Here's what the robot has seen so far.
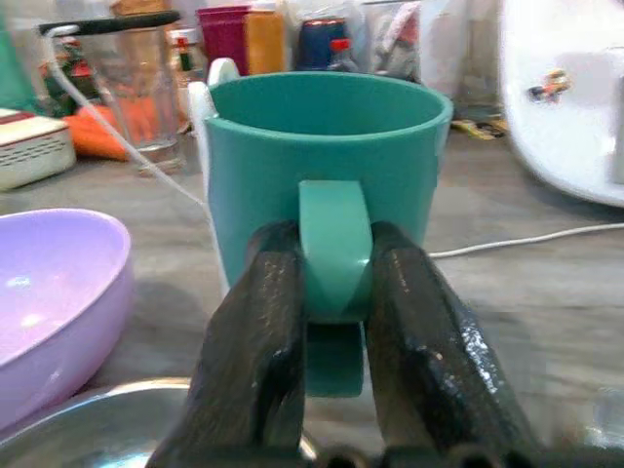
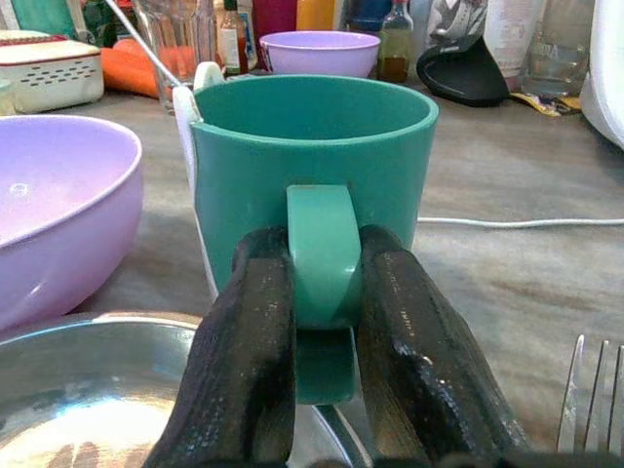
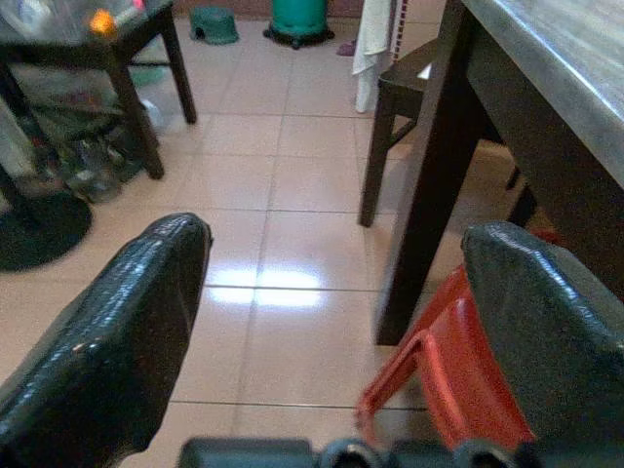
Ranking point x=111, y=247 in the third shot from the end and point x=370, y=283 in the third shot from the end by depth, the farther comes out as point x=111, y=247 in the third shot from the end.
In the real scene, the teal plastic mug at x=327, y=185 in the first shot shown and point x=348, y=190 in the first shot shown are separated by 0.005 m, point to point.
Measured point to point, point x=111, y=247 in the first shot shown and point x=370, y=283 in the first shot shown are 0.188 m apart.
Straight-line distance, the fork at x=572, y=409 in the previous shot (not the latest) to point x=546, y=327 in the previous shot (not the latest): 0.041 m.
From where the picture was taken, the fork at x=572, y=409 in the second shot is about 0.135 m away.
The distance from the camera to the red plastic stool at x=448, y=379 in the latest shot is 0.404 m.
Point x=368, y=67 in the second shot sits 0.452 m from the camera.
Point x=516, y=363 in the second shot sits 0.153 m from the camera.
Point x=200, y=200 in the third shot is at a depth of 1.261 m.
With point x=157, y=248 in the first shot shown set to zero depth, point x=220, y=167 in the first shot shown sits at -0.204 m.
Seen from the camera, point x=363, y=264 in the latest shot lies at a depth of 1.071 m.
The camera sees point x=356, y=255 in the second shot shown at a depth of 0.077 m.
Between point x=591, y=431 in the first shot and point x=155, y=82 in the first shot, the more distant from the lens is point x=155, y=82 in the first shot.
